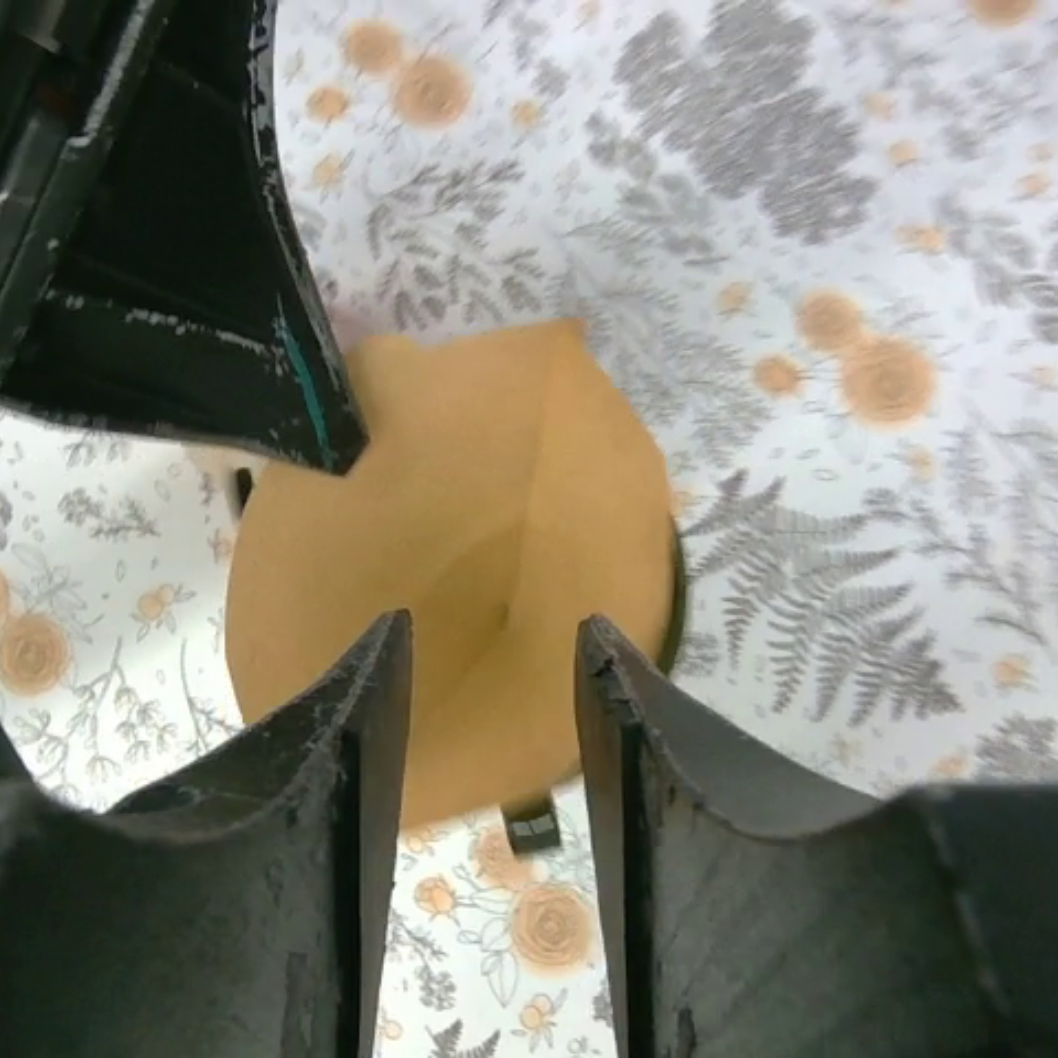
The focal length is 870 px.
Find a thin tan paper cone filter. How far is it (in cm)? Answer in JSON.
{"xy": [463, 510], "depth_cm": 20.6}
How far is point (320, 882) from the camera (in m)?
0.08
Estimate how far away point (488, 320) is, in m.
0.44
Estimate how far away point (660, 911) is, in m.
0.08
